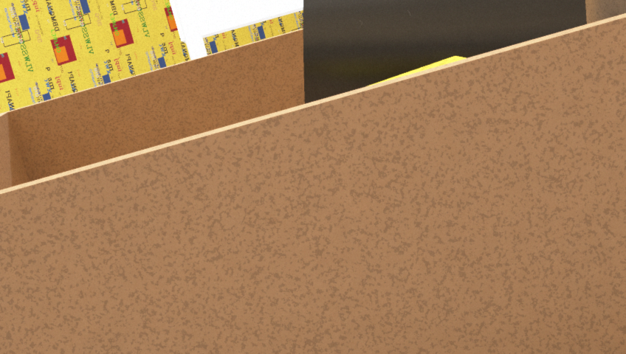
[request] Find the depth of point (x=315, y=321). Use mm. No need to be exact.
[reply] 295
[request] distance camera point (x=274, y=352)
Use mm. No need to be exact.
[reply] 295
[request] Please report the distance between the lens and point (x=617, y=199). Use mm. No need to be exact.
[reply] 296
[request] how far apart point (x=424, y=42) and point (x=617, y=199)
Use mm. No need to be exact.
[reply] 228
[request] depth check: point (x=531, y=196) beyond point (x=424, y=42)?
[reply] no
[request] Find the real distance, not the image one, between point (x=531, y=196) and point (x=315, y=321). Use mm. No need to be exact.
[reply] 50
